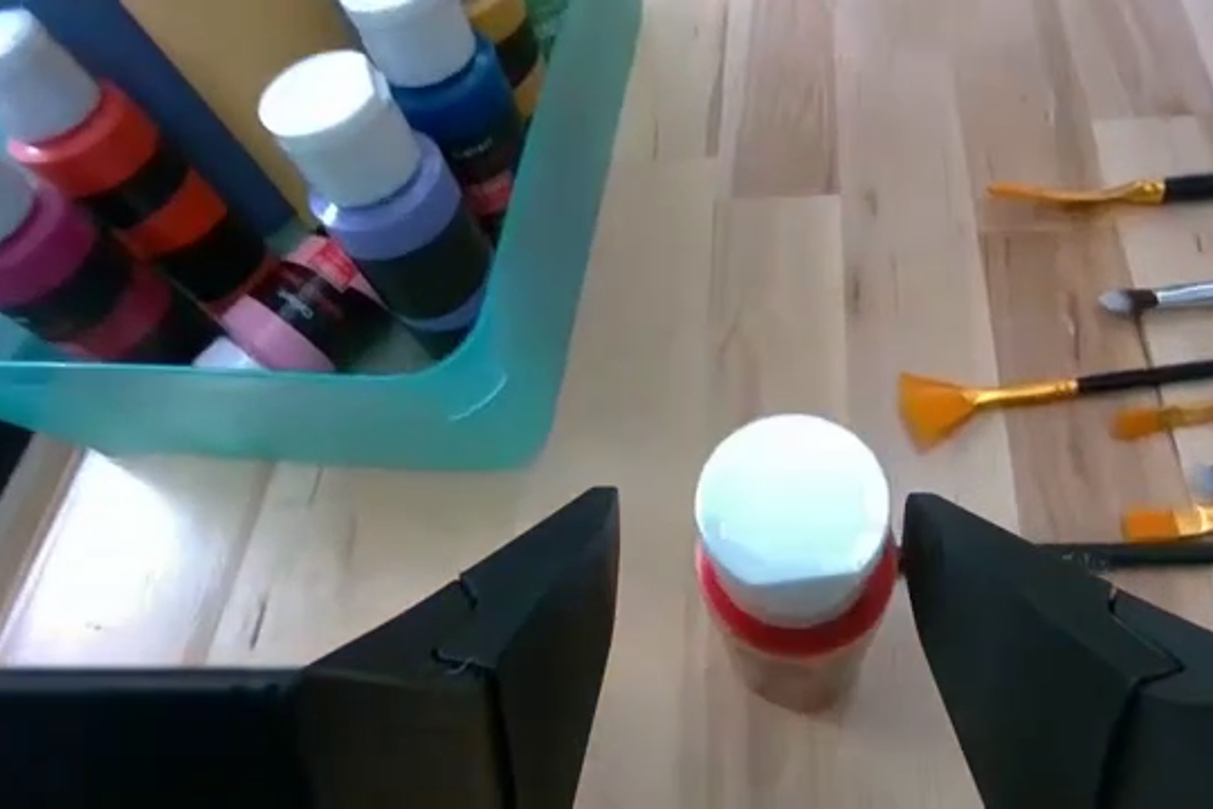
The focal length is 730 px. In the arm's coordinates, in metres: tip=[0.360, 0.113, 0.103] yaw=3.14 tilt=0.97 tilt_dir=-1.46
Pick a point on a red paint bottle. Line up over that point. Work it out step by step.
Red paint bottle: pixel (794, 560)
Where the gripper would land: (765, 537)
Offset right in the picture ~ 0.004 m
Offset up in the picture ~ -0.009 m
Picture right, in the arm's axes = (cos(yaw), sin(yaw)) = (cos(3.14), sin(3.14)) = (-1.000, 0.002)
Picture up, in the arm's axes = (-sin(yaw), cos(yaw)) = (-0.002, -1.000)
Move = offset right * picture right + offset up * picture up = 0.004 * (-1.000, 0.002) + (-0.009) * (-0.002, -1.000) = (-0.004, 0.009) m
Goal = tip + move = (0.360, 0.113) + (-0.004, 0.009) = (0.356, 0.122) m
Length of the move = sqrt((-0.004)**2 + 0.009**2) = 0.010 m
Lined up to begin with (within 0.02 m)? 0.010 < 0.02, so yes
